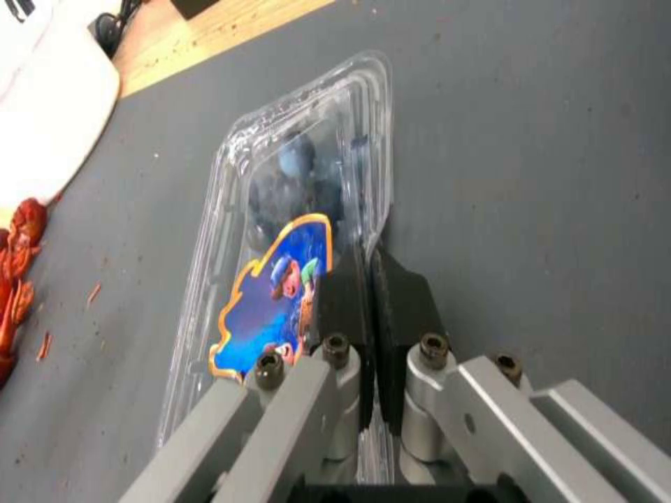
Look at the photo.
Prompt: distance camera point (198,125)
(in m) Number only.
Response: 0.301

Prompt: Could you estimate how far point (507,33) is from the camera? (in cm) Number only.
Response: 17.3

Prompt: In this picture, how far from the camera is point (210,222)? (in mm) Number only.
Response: 237

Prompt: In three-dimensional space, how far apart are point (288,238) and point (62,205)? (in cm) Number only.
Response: 38.1

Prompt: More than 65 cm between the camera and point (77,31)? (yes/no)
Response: no

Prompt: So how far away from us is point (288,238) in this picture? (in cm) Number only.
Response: 16.2

